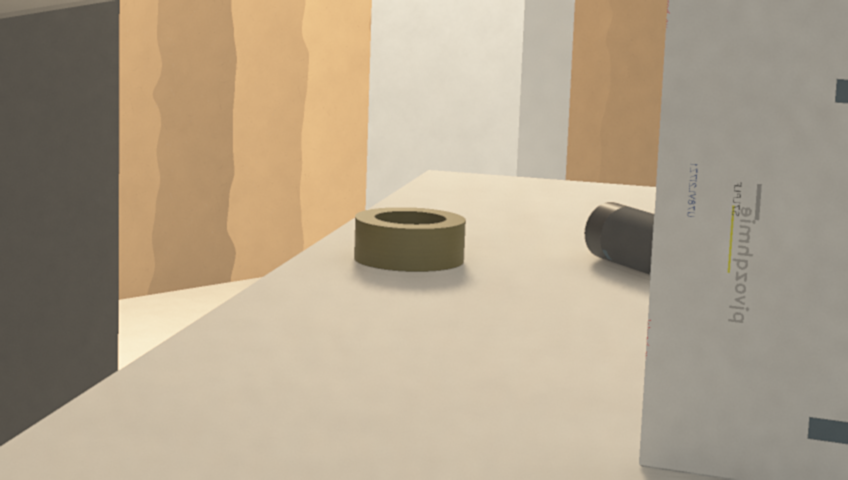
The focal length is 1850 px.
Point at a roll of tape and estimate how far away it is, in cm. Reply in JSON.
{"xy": [409, 239], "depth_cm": 79.1}
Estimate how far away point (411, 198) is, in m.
0.966
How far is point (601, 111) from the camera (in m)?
4.618
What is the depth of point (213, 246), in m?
3.850
